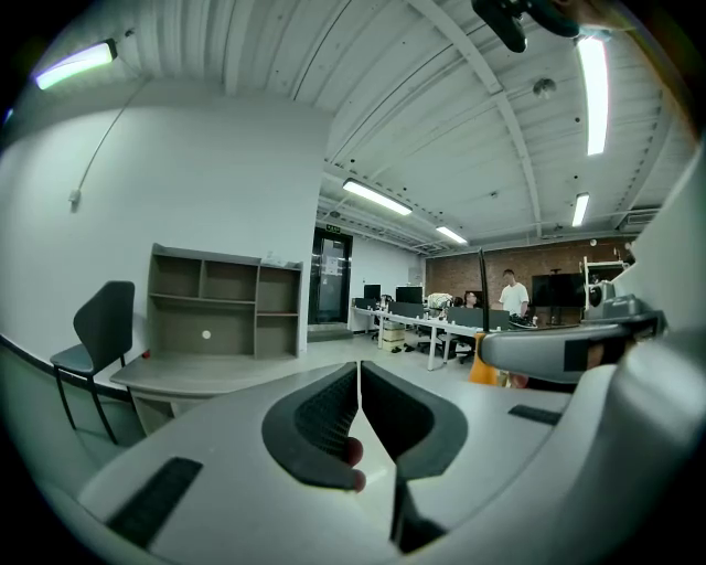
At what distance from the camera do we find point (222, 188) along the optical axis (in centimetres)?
82.2

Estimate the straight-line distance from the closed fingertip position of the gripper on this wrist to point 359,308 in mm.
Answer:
3919

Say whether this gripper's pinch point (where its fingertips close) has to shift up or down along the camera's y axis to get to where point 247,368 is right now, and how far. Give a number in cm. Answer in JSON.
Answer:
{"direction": "down", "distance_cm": 41.1}

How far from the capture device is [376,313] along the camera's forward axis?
333.8 centimetres

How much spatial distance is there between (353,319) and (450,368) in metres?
2.546

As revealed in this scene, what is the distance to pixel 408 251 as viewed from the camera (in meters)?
5.499

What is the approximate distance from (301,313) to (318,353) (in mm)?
2023

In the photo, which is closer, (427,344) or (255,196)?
(255,196)

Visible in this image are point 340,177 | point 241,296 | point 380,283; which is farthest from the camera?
point 380,283

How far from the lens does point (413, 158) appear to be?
1823 mm

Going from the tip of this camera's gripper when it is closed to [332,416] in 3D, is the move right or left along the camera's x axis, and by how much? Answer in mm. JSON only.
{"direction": "left", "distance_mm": 19}

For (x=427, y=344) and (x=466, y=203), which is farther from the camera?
(x=427, y=344)

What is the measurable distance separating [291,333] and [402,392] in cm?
114.1

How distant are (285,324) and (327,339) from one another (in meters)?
2.784

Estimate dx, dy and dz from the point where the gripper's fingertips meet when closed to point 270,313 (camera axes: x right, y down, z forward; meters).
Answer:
(-0.490, 0.149, 0.784)

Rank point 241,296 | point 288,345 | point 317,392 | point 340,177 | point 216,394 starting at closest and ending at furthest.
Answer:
point 317,392, point 216,394, point 241,296, point 288,345, point 340,177

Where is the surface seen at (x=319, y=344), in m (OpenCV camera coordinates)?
(-0.727, 1.376, 3.299)

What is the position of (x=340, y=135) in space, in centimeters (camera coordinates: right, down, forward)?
(-16.0, -166.2, 156.4)

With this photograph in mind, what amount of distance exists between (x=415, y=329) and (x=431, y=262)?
239.8 centimetres

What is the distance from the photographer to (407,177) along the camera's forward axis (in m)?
2.223

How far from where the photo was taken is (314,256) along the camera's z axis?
3965mm

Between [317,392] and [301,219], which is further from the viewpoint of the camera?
[301,219]

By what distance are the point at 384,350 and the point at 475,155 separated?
3538 mm

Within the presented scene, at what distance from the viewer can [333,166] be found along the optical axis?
204.8cm

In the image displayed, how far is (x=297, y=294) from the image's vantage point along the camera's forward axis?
3.387 feet

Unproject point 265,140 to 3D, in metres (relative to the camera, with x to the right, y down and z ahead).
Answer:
(-0.670, -1.045, 0.950)

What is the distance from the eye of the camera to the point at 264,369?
0.744 meters
